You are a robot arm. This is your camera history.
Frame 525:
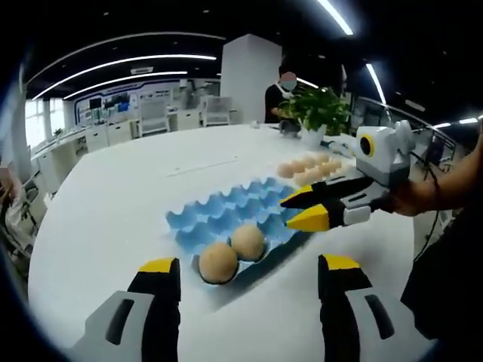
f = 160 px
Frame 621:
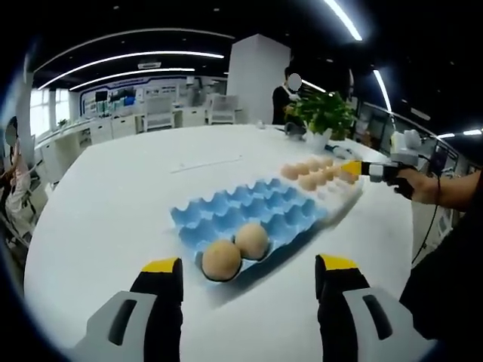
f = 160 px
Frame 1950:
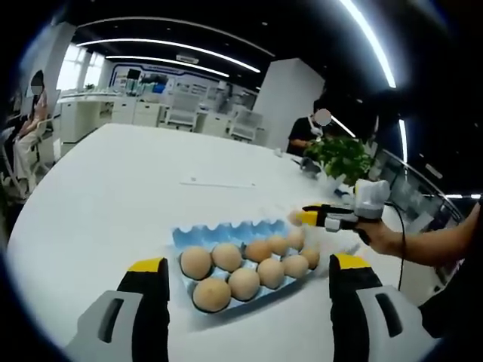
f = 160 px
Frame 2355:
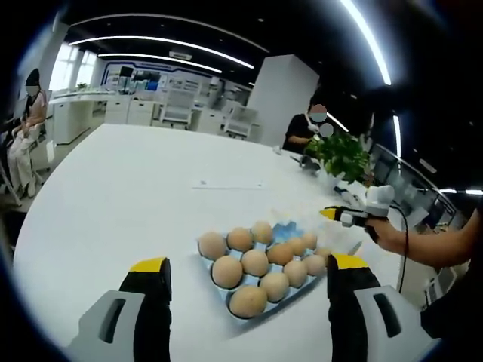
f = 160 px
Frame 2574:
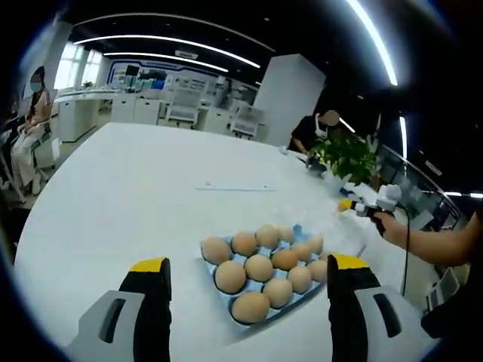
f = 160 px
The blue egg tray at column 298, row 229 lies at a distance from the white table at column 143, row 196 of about 35.5 cm.
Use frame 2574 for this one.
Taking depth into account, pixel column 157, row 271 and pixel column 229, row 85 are 665.8 cm apart.
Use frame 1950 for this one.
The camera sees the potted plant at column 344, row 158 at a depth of 66.6 cm.
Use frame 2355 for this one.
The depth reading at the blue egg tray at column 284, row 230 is 33.5 cm.
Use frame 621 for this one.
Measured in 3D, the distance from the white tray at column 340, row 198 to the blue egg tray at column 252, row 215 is 21.5 cm.
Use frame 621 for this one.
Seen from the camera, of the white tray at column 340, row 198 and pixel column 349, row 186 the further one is pixel column 349, row 186.
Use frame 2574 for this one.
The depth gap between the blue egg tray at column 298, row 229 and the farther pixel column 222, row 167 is 21.1 cm.
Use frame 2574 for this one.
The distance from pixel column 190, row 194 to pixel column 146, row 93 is 245.3 cm.
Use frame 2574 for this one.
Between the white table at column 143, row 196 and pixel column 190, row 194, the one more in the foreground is the white table at column 143, row 196.
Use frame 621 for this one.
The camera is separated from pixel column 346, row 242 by 23.7 cm.
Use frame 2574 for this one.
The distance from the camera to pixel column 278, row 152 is 107.7 cm.
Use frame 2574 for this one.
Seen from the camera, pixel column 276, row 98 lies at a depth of 297.7 cm.
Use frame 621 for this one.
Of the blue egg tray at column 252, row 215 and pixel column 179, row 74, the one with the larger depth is pixel column 179, row 74.
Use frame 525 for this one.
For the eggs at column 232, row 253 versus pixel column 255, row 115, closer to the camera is the eggs at column 232, row 253.
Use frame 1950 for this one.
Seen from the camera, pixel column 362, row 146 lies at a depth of 63.3 cm.
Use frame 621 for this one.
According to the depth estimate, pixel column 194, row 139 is 68.0 cm from the camera.
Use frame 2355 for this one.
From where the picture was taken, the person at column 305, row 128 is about 146.9 cm away.
